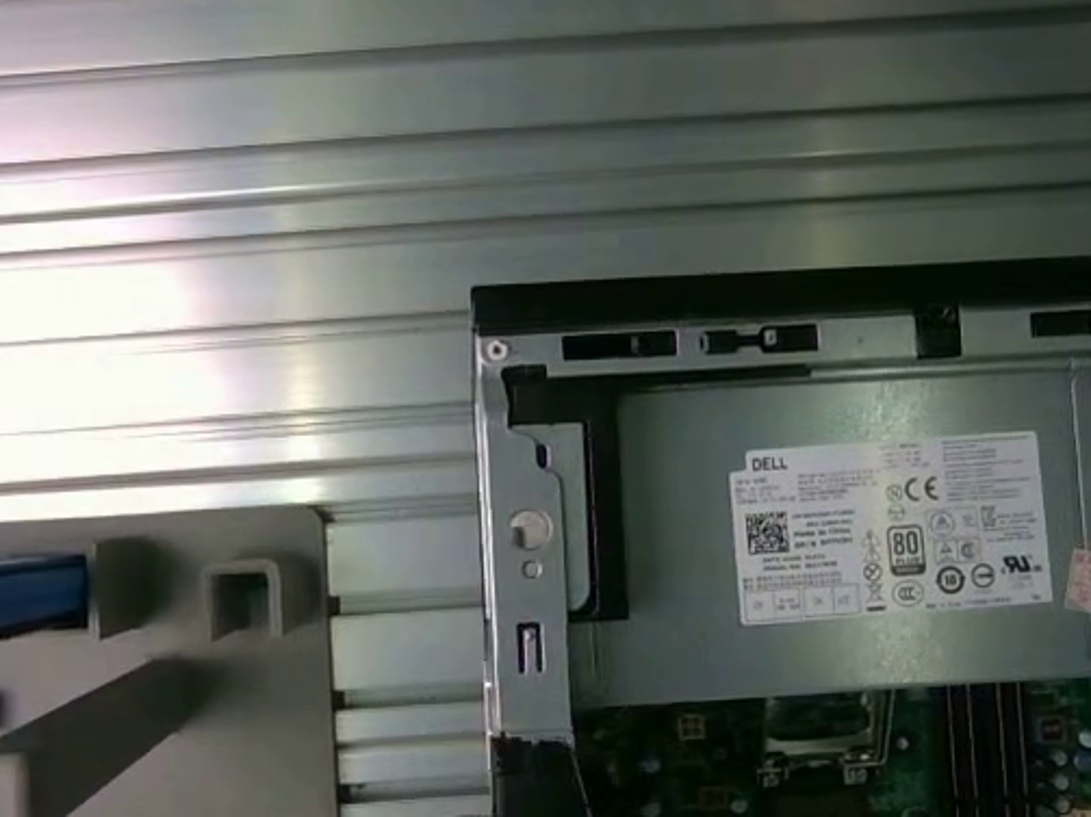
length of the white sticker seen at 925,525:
77 millimeters
